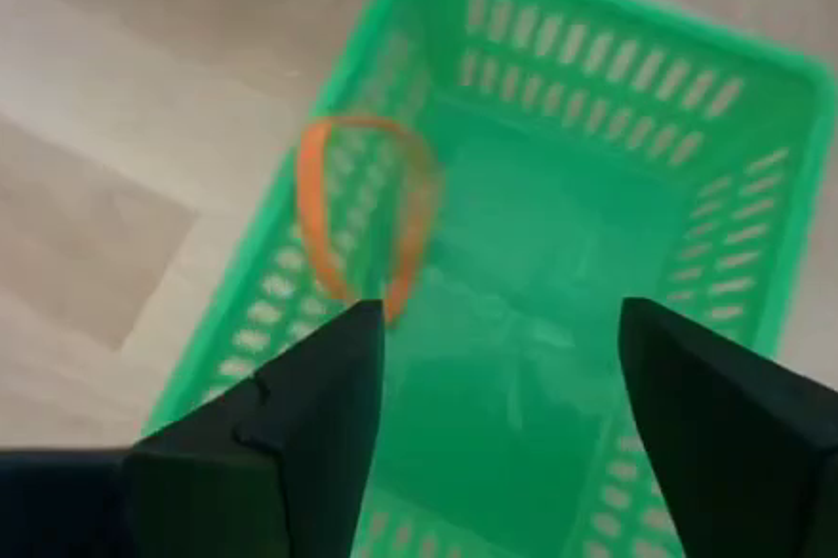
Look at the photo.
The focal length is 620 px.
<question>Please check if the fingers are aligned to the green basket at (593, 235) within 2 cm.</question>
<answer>no</answer>
